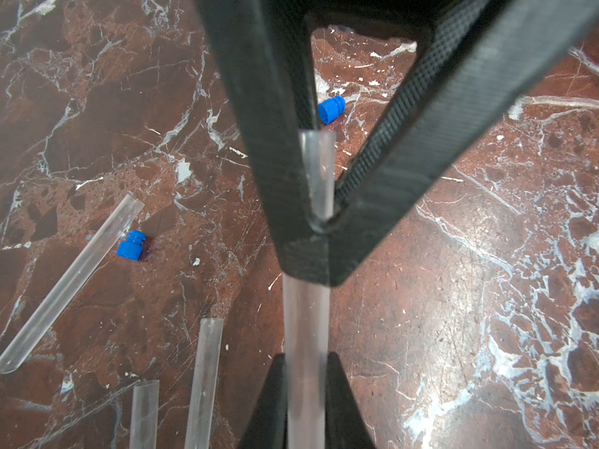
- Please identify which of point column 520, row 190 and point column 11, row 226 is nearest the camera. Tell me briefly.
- Point column 520, row 190, I think.
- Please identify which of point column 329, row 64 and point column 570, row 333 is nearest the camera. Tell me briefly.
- Point column 570, row 333, I think.
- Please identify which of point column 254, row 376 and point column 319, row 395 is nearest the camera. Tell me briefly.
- Point column 319, row 395, I think.
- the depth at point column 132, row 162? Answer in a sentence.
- Point column 132, row 162 sits about 0.234 metres away.
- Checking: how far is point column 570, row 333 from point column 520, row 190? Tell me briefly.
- Roughly 0.092 metres in a straight line.
